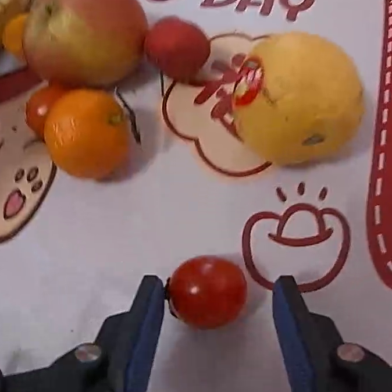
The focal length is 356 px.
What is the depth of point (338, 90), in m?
0.12
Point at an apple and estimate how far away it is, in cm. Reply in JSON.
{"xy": [83, 29], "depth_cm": 14.1}
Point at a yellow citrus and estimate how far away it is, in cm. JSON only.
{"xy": [300, 98], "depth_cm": 11.8}
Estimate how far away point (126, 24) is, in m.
0.16
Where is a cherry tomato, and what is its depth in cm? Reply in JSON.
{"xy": [209, 292], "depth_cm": 11.8}
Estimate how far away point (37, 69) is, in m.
0.16
